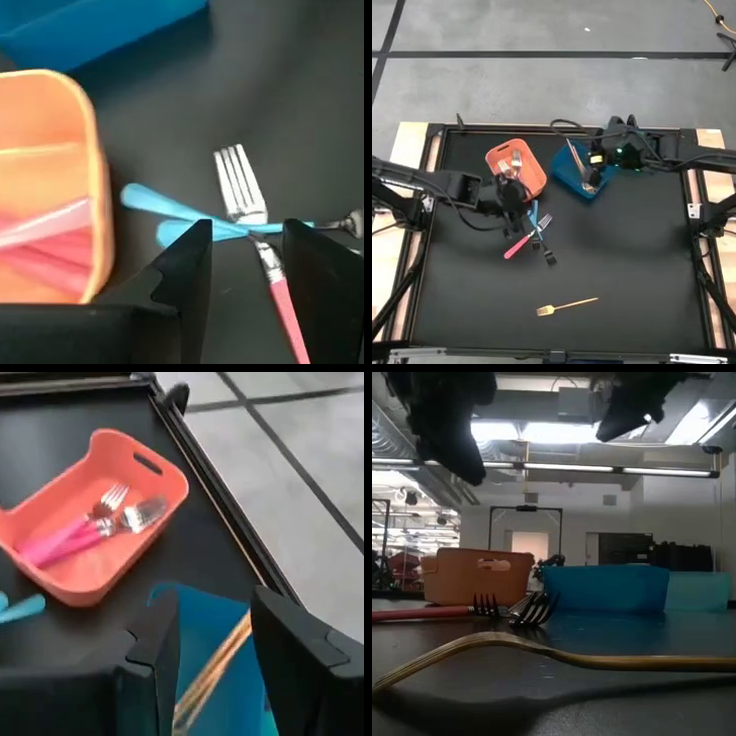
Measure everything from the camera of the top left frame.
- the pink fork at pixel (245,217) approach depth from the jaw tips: 13.7cm
